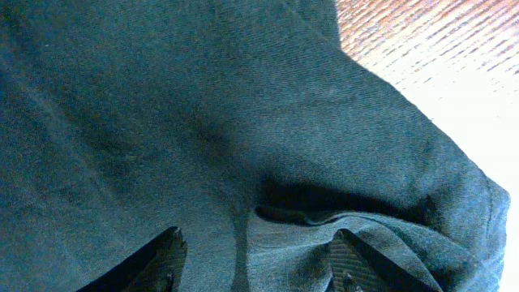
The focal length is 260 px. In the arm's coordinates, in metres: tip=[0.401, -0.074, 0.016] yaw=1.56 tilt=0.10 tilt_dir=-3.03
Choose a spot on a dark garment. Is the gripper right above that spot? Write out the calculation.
Dark garment: pixel (193, 109)
Where the gripper would land: (257, 208)
Gap right in the picture ≈ -0.025 m
Gap up in the picture ≈ 0.043 m
Picture right, in the arm's axes = (cos(yaw), sin(yaw)) = (cos(1.56), sin(1.56)) = (0.011, 1.000)
Picture up, in the arm's axes = (-sin(yaw), cos(yaw)) = (-1.000, 0.011)
Move = gap right × picture right + gap up × picture up = -0.025 × (0.011, 1.000) + 0.043 × (-1.000, 0.011) = (-0.043, -0.025) m
Goal = tip + move = (0.401, -0.074) + (-0.043, -0.025) = (0.358, -0.099) m
Distance to move = √((-0.043)² + (-0.025)²) = 0.050 m
Lined up (within 0.02 m)? 0.050 ≥ 0.02, so no
